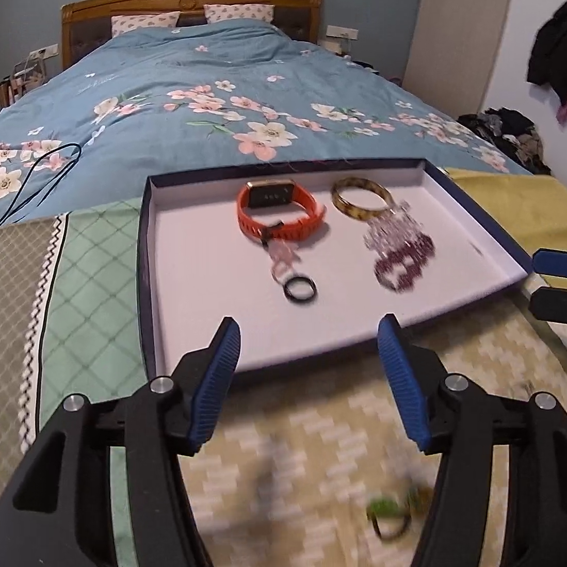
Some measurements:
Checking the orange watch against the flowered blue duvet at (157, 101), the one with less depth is the orange watch.
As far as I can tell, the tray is 21.6 cm from the camera.
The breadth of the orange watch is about 7.0 cm.
